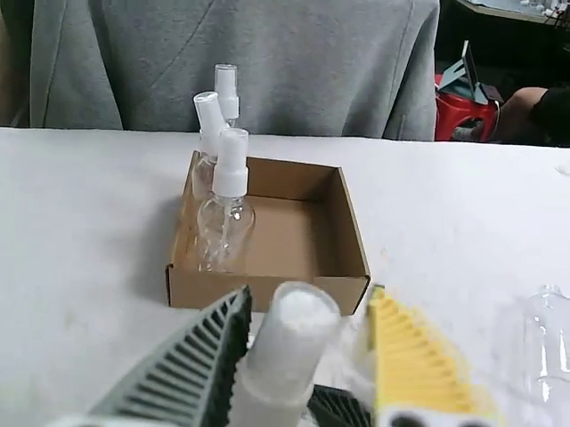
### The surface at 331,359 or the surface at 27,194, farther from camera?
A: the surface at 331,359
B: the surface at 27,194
B

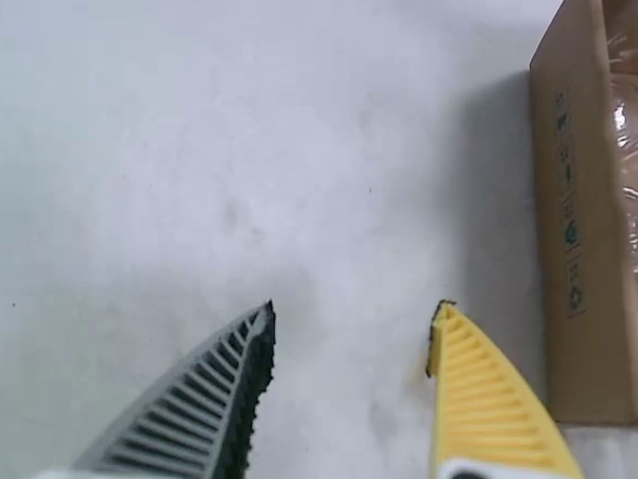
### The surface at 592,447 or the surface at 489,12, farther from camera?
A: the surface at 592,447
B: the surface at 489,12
B

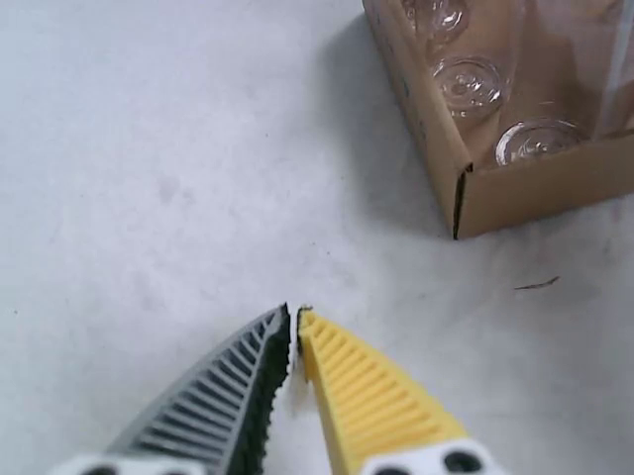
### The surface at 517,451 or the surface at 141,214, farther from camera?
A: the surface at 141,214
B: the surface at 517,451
A

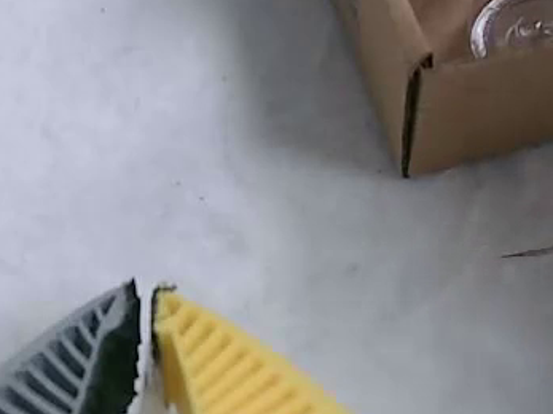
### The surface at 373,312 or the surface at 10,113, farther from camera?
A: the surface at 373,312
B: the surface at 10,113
B

